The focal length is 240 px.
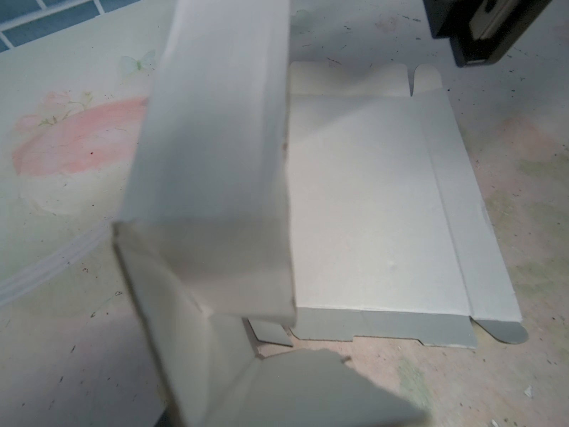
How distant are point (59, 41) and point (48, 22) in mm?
59

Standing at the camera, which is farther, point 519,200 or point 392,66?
point 392,66

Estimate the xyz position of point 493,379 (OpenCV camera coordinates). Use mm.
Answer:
(128, 97, 160)

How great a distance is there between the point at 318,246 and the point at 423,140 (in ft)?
0.46

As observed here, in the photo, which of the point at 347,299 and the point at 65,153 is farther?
the point at 65,153

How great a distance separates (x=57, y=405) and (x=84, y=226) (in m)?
0.12

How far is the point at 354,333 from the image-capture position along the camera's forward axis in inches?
6.40

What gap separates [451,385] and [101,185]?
0.30m

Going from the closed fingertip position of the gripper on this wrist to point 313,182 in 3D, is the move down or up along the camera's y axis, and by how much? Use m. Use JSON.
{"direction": "up", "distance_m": 0.082}

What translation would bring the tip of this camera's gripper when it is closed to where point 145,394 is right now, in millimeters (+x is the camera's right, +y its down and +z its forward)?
(-75, 50, 46)

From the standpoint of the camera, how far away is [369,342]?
161 millimetres

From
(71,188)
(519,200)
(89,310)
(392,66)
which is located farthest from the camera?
(392,66)

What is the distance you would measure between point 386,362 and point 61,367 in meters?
0.22

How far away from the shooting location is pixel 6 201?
0.18 m

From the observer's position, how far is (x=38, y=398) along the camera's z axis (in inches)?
5.00

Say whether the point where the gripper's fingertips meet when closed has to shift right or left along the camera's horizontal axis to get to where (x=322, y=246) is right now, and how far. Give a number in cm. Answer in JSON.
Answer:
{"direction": "right", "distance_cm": 4.1}

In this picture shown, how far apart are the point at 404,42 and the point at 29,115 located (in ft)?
1.36

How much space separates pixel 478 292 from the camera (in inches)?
7.23

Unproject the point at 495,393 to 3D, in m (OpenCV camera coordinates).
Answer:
(0.128, 0.102, 0.157)

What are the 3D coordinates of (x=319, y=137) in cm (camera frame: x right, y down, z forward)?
(3.0, -6.4, 23.6)

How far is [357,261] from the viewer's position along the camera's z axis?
0.18m

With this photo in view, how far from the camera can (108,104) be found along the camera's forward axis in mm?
241

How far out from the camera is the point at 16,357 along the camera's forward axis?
13.5cm

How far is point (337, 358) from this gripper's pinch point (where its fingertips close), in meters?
0.09

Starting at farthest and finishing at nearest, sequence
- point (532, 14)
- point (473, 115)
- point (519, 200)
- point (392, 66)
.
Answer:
point (392, 66), point (473, 115), point (519, 200), point (532, 14)

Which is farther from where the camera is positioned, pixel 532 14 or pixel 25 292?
pixel 25 292

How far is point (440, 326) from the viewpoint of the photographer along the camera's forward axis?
0.17 metres
